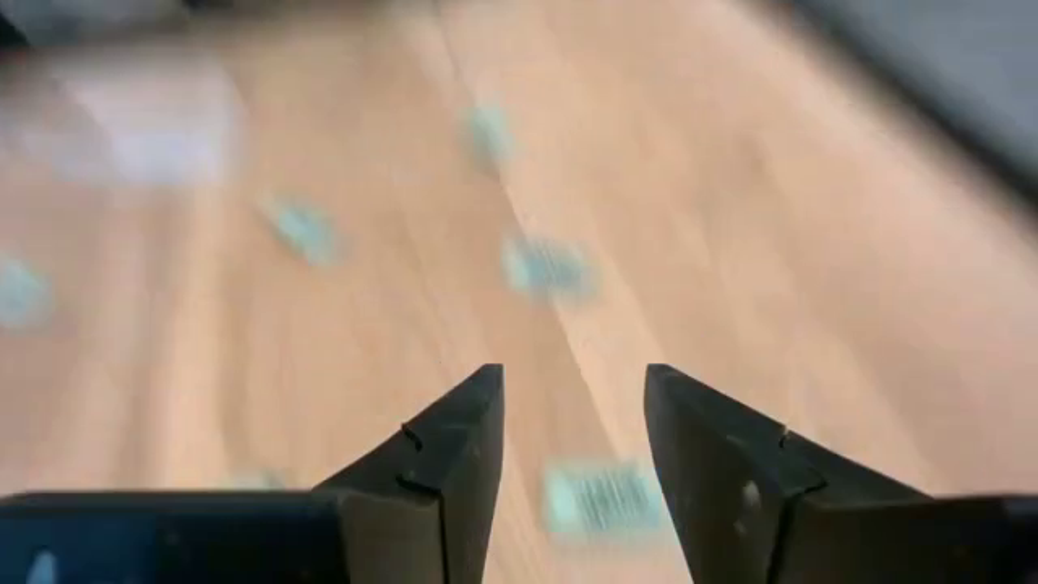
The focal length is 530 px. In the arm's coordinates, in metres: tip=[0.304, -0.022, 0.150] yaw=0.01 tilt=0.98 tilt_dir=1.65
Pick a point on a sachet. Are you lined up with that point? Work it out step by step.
Sachet: at (604, 497)
Going straight down, the gripper lands at: (579, 536)
Offset right in the image: about 0.012 m
Offset up in the image: about 0.016 m
Image right, in the arm's axes = (cos(yaw), sin(yaw)) = (cos(0.01), sin(0.01)) = (1.000, 0.010)
Image up, in the arm's axes = (-sin(yaw), cos(yaw)) = (-0.010, 1.000)
Move = offset right * image right + offset up * image up = 0.012 * (1.000, 0.010) + 0.016 * (-0.010, 1.000) = (0.012, 0.016) m
Target = tip + move = (0.304, -0.022) + (0.012, 0.016) = (0.316, -0.006) m
Distance to move = sqrt(0.012^2 + 0.016^2) = 0.02000 m
Lined up (within 0.02 m)? 0.02000 >= 0.02, so no
